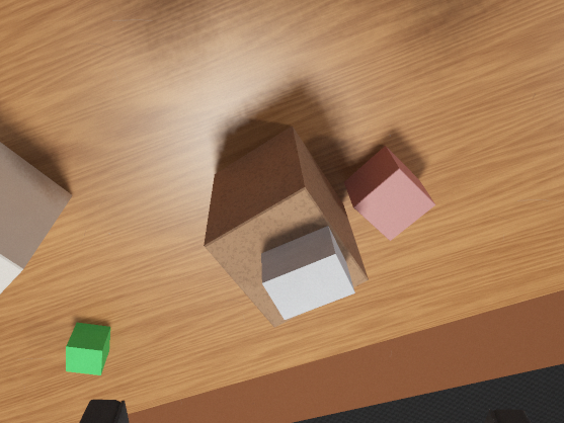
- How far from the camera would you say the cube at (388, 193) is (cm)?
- 27.4 cm
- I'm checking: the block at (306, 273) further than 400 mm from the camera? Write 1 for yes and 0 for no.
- 0
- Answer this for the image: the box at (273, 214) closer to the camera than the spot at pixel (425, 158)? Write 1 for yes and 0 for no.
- 1
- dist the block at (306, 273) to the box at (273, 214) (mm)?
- 31 mm
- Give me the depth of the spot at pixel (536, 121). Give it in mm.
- 293 mm
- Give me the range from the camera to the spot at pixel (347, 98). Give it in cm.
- 28.0 cm
